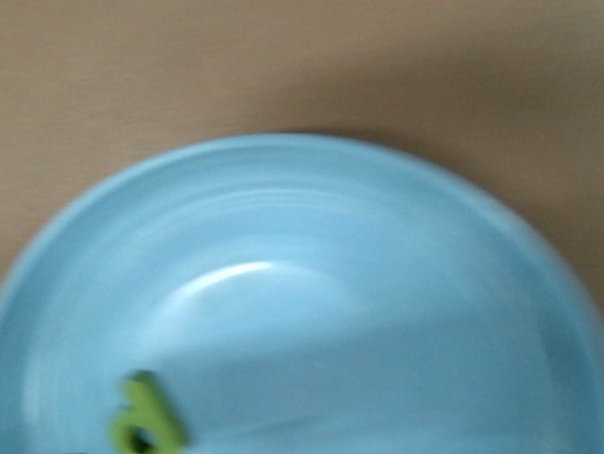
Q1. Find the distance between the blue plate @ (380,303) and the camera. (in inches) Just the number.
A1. 7.1

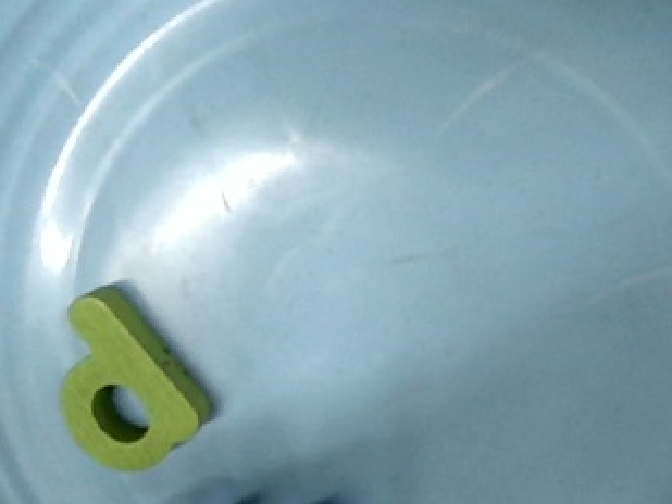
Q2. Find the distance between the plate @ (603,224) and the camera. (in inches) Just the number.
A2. 5.7

